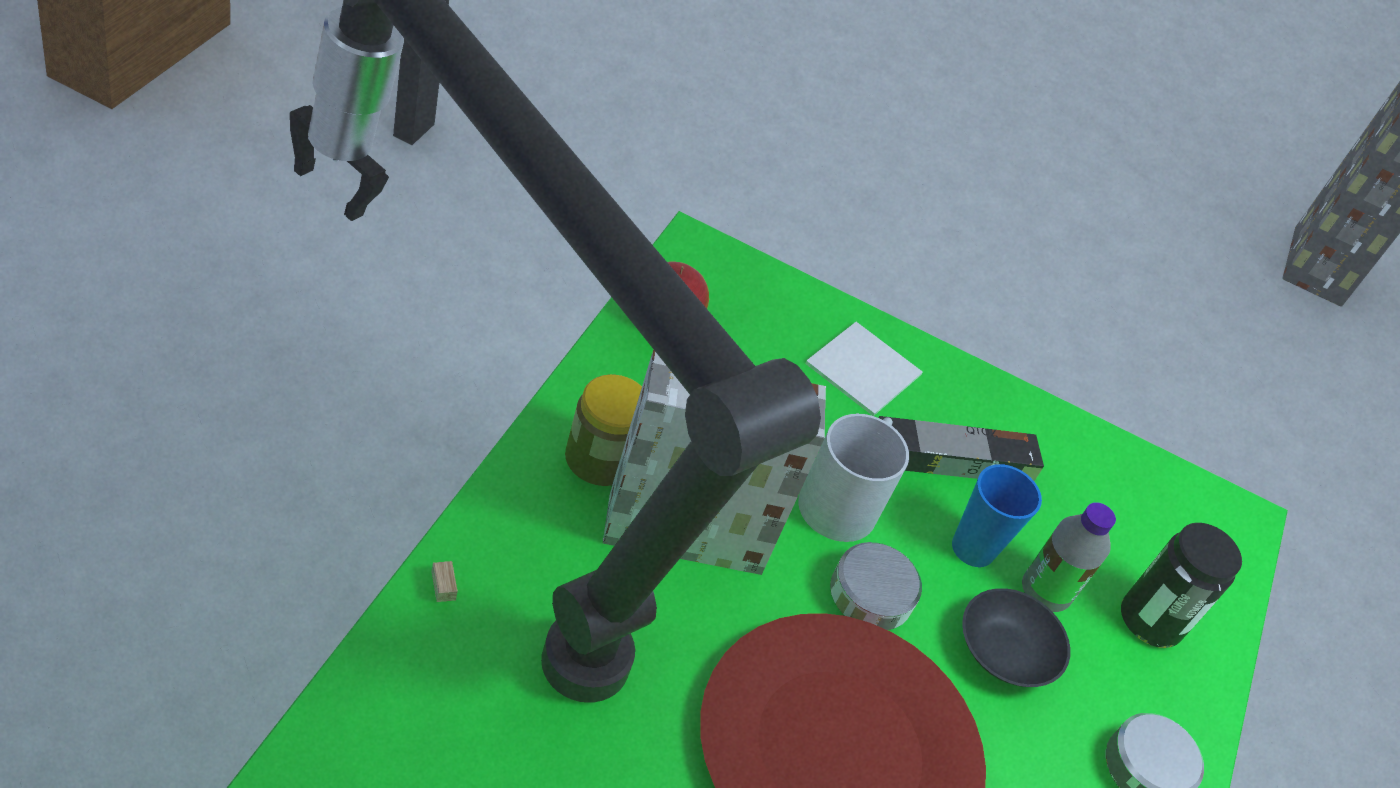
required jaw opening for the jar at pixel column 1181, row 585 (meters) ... 0.07
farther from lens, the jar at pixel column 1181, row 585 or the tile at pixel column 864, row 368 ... tile
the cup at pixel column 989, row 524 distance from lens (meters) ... 1.44
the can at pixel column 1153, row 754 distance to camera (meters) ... 1.35
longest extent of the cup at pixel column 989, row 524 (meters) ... 0.11
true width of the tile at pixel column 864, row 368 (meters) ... 0.10
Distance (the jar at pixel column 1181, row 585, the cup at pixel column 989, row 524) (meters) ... 0.19
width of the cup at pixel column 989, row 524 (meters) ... 0.06
